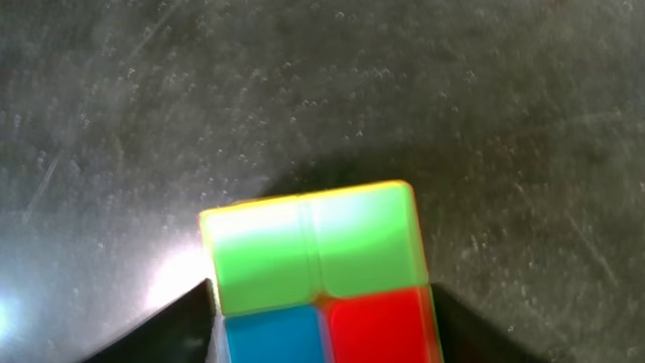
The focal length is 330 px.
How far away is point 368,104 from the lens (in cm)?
12.8

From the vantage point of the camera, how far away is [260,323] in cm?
7.5

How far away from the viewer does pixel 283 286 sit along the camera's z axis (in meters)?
0.076

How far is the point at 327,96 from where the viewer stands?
0.128 meters

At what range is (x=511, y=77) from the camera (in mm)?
129

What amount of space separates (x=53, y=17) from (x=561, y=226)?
21.4 centimetres

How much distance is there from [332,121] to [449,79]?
0.049 meters

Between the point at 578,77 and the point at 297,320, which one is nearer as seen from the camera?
the point at 297,320

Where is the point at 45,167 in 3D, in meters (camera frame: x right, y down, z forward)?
(-0.107, -0.007, 0.127)

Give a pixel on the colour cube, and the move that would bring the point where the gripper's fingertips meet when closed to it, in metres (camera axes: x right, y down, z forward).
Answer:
(313, 251), offset (-0.002, -0.015, -0.022)

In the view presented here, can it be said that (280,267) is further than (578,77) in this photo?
No

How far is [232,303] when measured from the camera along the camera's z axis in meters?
0.076

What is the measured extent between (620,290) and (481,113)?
0.086 meters

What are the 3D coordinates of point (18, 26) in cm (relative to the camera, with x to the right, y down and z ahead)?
(-11.9, -6.2, 12.9)

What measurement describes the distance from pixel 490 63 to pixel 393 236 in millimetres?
93

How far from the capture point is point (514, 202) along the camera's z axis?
12.7cm

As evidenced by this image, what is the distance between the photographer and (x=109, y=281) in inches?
4.95
